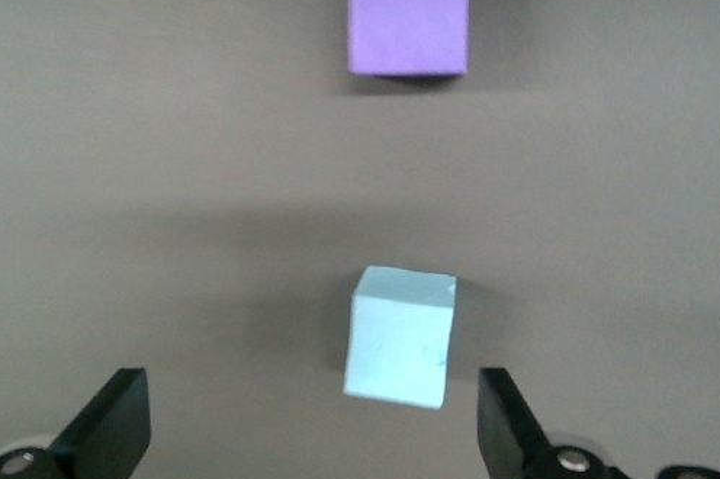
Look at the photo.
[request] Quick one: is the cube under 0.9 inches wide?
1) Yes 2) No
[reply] 2
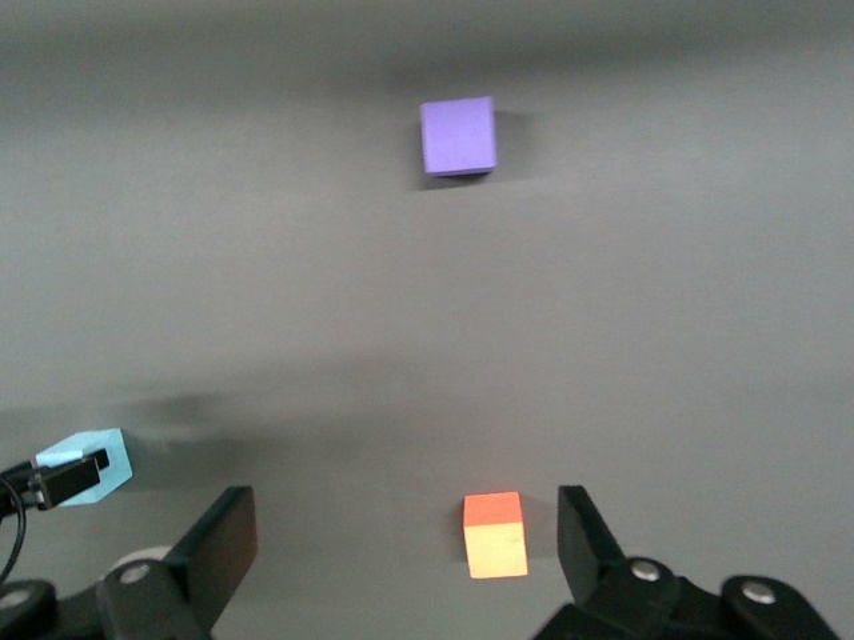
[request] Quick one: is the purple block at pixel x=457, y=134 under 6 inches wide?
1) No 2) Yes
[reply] 2
